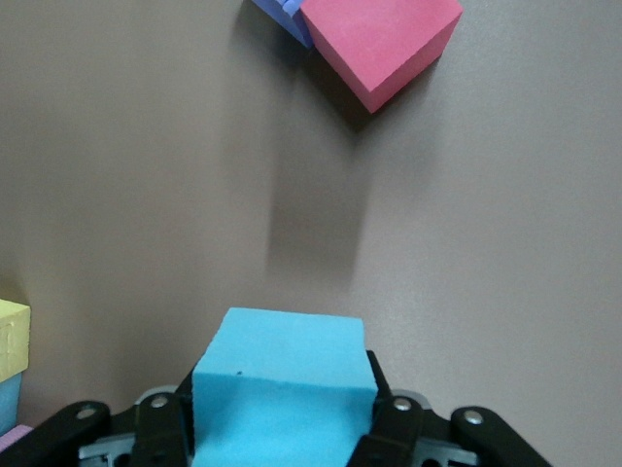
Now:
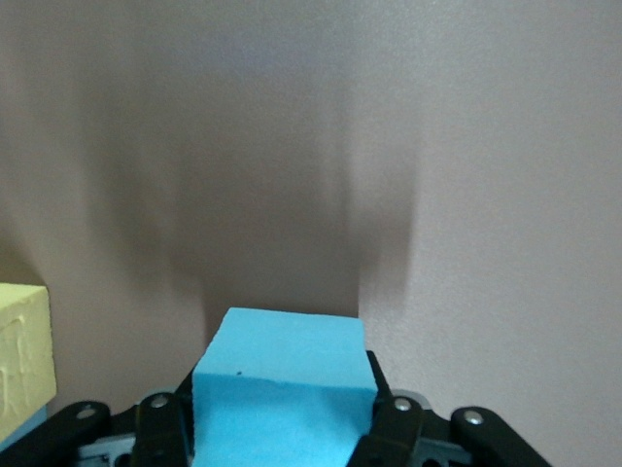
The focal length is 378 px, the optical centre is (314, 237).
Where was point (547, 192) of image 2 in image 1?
[294, 297]
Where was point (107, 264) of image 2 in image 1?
[62, 299]
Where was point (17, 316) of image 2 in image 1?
[10, 322]
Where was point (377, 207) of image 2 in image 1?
[202, 291]
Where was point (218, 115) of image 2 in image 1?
[124, 231]
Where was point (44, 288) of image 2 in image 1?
[28, 307]
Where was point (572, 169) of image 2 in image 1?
[308, 287]
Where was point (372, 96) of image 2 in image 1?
[201, 232]
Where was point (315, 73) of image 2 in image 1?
[173, 216]
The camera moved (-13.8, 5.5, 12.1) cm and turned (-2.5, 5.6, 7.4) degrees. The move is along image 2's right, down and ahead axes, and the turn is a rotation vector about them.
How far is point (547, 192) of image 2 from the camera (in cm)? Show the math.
Match in image 1: (294, 297)
Lens distortion: small
Without the rotation = (294, 297) rotated by (2.5, -5.6, -7.4) degrees = (264, 285)
Parallax in x = 264 - 547 = -283 px
Pixels from centre = 264 - 314 = -50 px
Depth = (focal length × move right - pixels from centre × move ahead) / parallax = (378 × (-13.8) - (-50) × 12.1) / (-283) = (-5216.4 - (-605)) / (-283) = -4611.4 / (-283) = 16.3 cm
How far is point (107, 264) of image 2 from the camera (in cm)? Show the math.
Match in image 1: (62, 299)
Lens distortion: small
Without the rotation = (62, 299) rotated by (2.5, -5.6, -7.4) degrees = (17, 322)
Parallax in x = 17 - 107 = -90 px
Pixels from centre = 17 - 314 = -297 px
Depth = (focal length × move right - pixels from centre × move ahead) / parallax = (378 × (-13.8) - (-297) × 12.1) / (-90) = (-5216.4 - (-3593.7)) / (-90) = -1622.7 / (-90) = 18.0 cm
